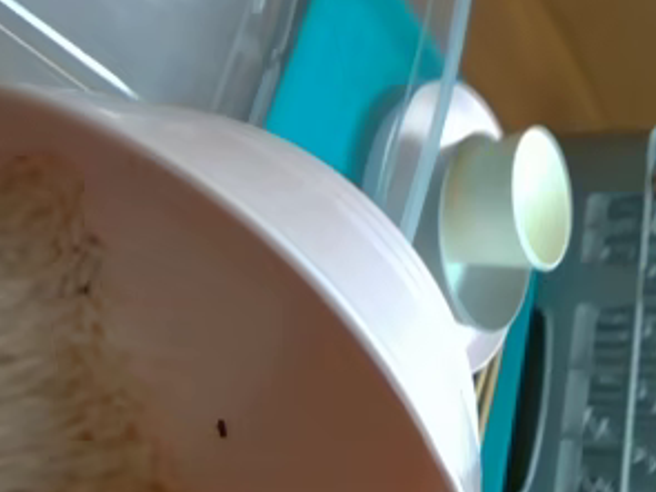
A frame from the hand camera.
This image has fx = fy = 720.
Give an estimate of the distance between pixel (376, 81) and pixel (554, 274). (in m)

That's roughly 0.235 m.

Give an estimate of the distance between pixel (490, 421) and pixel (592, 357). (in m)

That's roughly 0.092 m.

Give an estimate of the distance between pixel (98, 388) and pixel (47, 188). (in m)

That's roughly 0.042 m.

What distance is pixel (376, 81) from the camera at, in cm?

Around 42.3 cm.

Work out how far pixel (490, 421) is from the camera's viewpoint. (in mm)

The depth is 509 mm.

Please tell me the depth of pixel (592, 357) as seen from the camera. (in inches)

It's about 20.3 in away.

